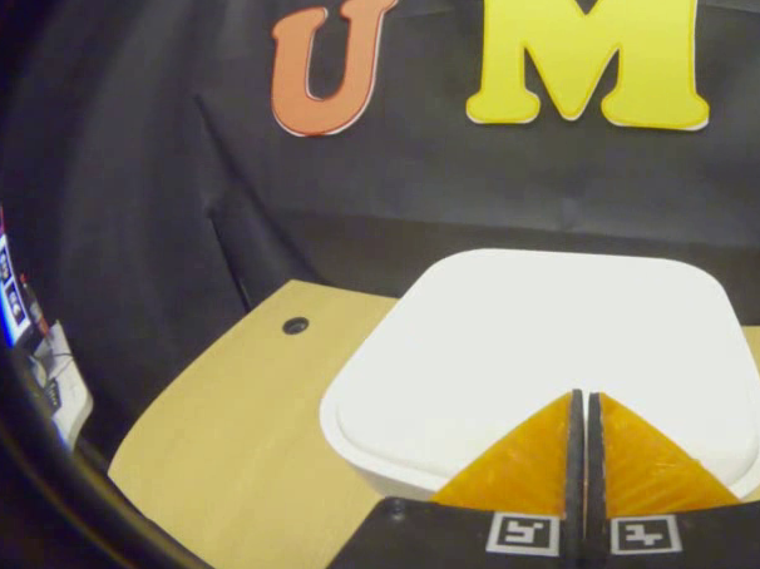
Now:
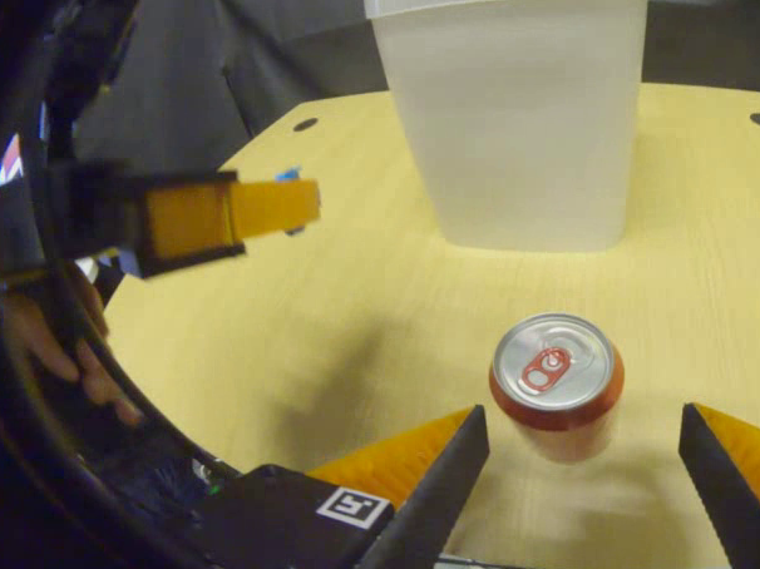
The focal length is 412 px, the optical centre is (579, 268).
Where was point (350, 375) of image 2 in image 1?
out of view
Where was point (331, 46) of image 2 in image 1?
[324, 229]
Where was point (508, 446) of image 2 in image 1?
out of view
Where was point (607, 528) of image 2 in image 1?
out of view
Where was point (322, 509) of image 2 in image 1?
on the gripper
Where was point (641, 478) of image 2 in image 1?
out of view
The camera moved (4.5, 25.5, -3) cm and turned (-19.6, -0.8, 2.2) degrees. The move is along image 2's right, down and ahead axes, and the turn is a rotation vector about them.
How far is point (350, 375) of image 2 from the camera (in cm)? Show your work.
Match in image 1: out of view, so can't triangulate
Depth ~ 27.9 cm
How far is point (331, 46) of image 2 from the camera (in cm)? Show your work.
Match in image 1: (324, 229)
Lens distortion: too large to triangulate
Depth ~ 63.6 cm
